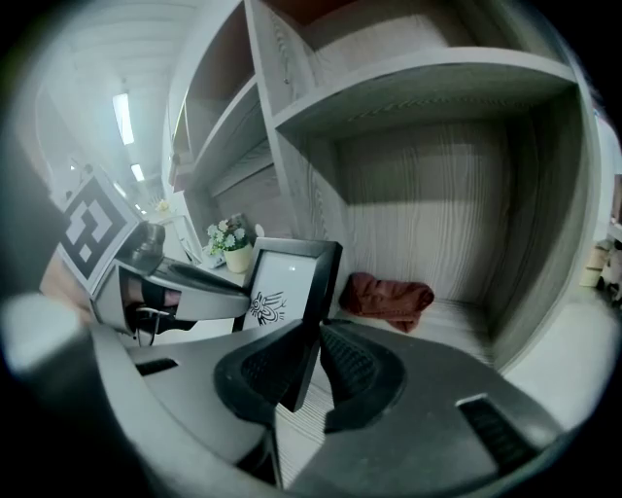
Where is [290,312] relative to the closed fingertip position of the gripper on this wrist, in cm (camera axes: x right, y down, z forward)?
(-1.1, 0.7, 1.7)

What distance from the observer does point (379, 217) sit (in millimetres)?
220

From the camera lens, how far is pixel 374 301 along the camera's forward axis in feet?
0.688

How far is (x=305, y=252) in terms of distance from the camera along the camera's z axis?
0.130m

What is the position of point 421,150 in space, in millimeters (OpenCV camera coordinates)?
(147, -127, 146)

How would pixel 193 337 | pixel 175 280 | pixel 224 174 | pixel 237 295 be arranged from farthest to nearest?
pixel 224 174
pixel 193 337
pixel 237 295
pixel 175 280

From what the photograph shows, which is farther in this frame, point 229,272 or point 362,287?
point 229,272

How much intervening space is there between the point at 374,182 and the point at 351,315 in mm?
218

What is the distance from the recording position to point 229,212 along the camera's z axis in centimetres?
54.5

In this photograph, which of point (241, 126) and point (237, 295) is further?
point (241, 126)

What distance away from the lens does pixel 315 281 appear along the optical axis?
12.0 cm

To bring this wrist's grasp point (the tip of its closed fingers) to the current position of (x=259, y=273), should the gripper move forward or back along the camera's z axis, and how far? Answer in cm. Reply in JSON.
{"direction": "forward", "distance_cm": 4.6}

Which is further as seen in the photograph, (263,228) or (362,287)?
(263,228)

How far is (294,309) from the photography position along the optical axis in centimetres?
12.2

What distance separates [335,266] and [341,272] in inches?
5.27

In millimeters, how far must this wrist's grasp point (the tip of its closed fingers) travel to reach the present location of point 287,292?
30

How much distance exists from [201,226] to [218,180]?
231mm

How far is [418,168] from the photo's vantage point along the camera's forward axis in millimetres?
159

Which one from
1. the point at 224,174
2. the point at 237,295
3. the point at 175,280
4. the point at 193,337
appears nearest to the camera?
the point at 175,280

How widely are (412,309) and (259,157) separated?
42.4 cm

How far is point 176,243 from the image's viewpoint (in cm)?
206.1

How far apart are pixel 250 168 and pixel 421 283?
0.453 m

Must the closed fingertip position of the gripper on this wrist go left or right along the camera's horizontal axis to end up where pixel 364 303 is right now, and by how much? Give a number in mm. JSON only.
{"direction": "right", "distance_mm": 93}

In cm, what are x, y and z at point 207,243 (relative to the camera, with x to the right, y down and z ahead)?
(-47.6, -1.1, 59.5)

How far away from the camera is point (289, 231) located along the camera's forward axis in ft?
1.210

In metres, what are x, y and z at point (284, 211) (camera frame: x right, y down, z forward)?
(-0.065, -0.085, 0.351)

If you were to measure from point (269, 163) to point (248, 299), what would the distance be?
0.960ft
